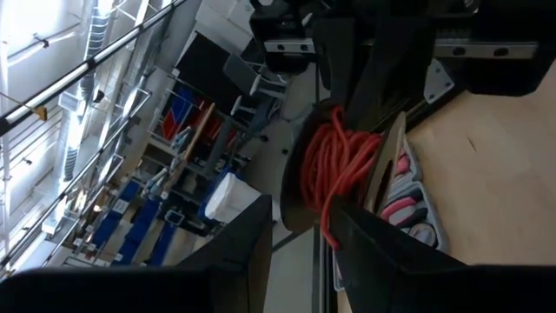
distance from camera to the spot at pixel (360,159)? Approx. 0.11 meters
Can you tell if the spot at pixel (82,247) is closer to the camera than the spot at pixel (31,27)? Return a boolean. False
From this vantage point, how far off is the spot at pixel (342,196)? Approx. 0.10 meters
distance from camera to the spot at pixel (188,112)? Approx. 4.67 meters
Camera-to-spot at pixel (80,224) range? Approx. 5.06 meters
Check: the spot at pixel (38,219) nearer than 2.2 meters to camera? Return a boolean. False
